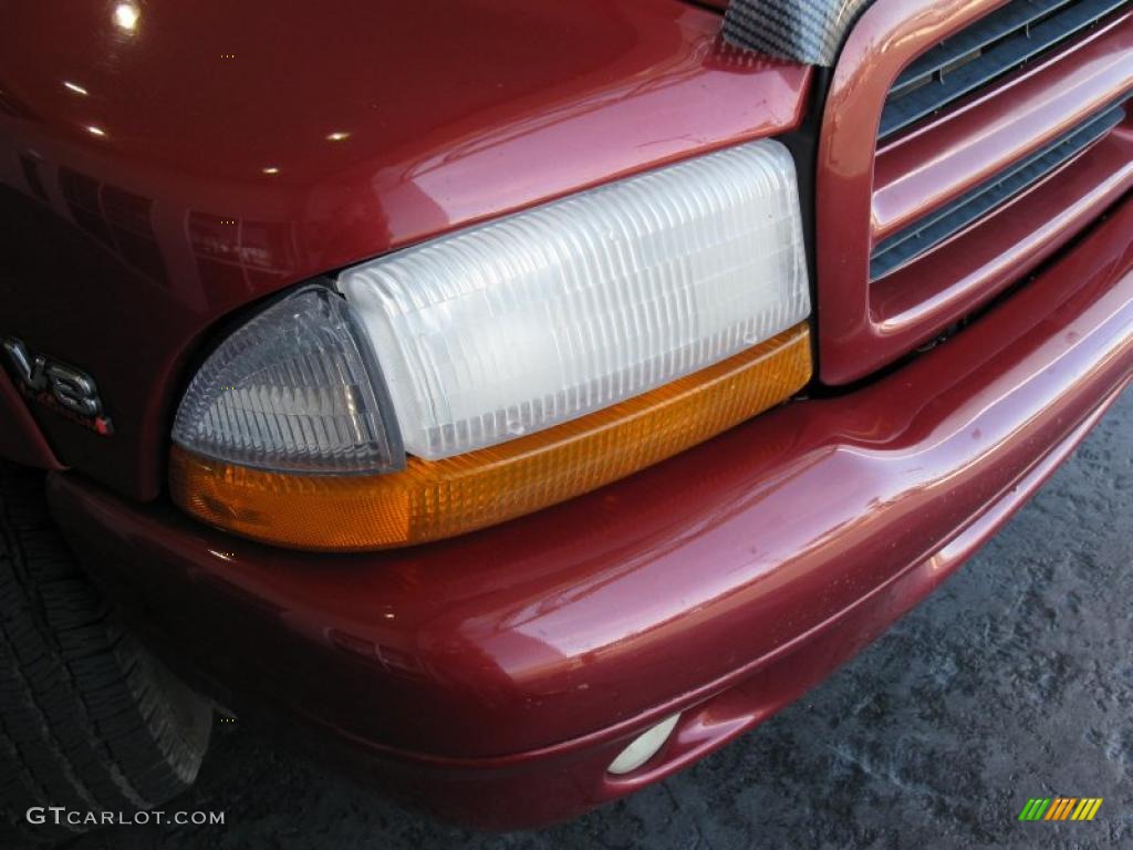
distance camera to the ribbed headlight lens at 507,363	43.4in.
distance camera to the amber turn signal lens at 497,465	44.1in.
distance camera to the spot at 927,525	48.9in.
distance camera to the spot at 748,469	46.7in.
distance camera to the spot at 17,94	44.8in.
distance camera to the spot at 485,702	43.1in.
